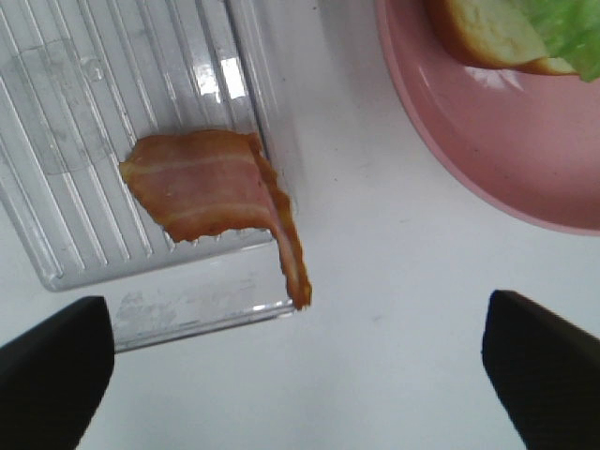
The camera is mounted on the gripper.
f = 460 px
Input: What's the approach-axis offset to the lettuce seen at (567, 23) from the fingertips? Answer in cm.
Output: 7.1 centimetres
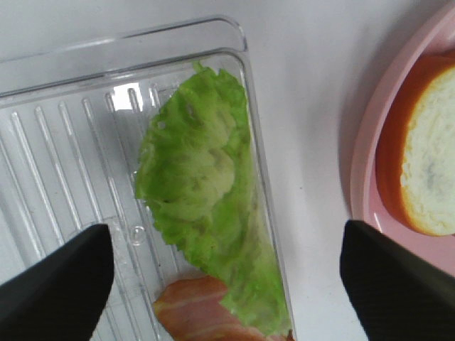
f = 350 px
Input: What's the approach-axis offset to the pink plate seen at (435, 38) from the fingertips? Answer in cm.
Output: 7.7 centimetres
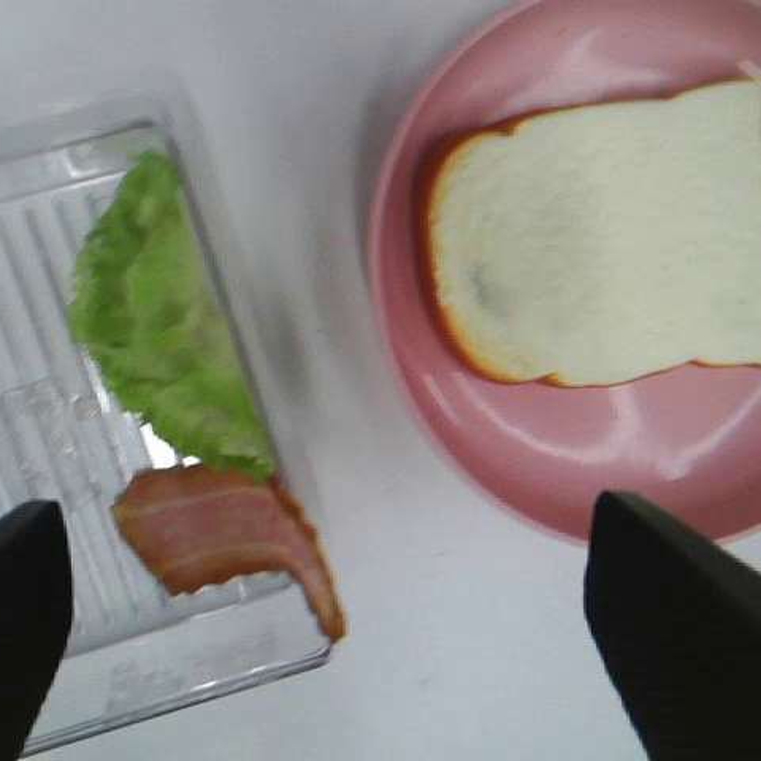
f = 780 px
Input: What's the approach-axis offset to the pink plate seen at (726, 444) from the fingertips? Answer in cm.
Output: 17.6 centimetres
